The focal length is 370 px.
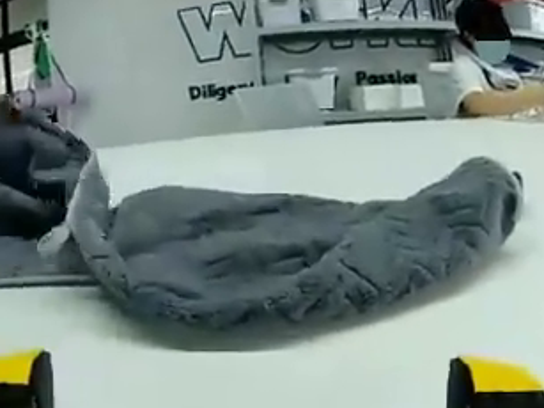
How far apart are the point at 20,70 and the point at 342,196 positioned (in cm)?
392.2

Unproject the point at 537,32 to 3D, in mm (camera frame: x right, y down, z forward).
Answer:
(1969, -1197, 2000)

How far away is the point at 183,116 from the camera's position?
2800mm

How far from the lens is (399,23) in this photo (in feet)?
6.487

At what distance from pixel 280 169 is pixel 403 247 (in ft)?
1.392

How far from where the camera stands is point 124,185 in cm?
63.6

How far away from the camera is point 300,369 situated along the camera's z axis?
0.599ft

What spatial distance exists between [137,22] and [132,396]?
2.980 m

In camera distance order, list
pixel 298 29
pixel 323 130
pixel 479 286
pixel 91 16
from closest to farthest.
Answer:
pixel 479 286 < pixel 323 130 < pixel 298 29 < pixel 91 16

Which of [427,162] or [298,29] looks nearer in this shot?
[427,162]

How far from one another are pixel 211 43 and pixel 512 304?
9.250 ft

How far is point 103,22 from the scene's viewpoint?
2501mm

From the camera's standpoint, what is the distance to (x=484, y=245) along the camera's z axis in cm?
23.5

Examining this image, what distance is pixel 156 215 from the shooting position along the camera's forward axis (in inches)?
12.27

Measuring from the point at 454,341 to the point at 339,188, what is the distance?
327 millimetres

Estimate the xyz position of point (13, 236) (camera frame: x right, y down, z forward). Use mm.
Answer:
(-297, 43, 355)

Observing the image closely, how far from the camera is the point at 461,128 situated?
3.166 feet

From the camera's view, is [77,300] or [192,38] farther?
[192,38]

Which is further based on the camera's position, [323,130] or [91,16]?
[91,16]

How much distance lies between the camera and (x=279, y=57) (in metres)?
2.659

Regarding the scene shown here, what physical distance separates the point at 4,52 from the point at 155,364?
167.42 inches

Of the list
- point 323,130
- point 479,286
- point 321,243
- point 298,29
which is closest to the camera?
point 479,286

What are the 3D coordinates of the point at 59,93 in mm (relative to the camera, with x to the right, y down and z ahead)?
(-1442, -739, 2159)
